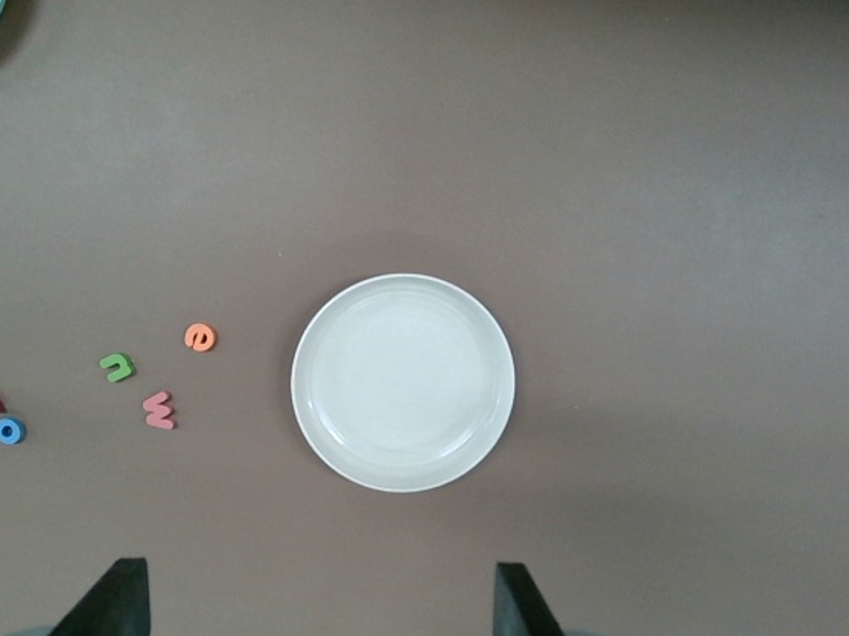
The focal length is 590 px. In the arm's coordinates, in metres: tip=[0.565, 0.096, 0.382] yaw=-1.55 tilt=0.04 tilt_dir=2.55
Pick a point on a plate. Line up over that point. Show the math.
Plate: at (403, 365)
Going straight down, the gripper lands at: (359, 364)
Gap right in the picture: about 0.040 m
Gap up in the picture: about -0.002 m
Picture right, in the arm's axes = (cos(yaw), sin(yaw)) = (cos(-1.55), sin(-1.55)) = (0.021, -1.000)
Picture up, in the arm's axes = (-sin(yaw), cos(yaw)) = (1.000, 0.021)
Move = gap right * picture right + gap up * picture up = 0.040 * (0.021, -1.000) + (-0.002) * (1.000, 0.021) = (-0.001, -0.040) m
New position = tip + move = (0.565, 0.096) + (-0.001, -0.040) = (0.564, 0.056) m
Length of the move = sqrt((-0.001)^2 + (-0.040)^2) = 0.040 m
Lined up before the move (within 0.02 m)? 0.040 >= 0.02, so no
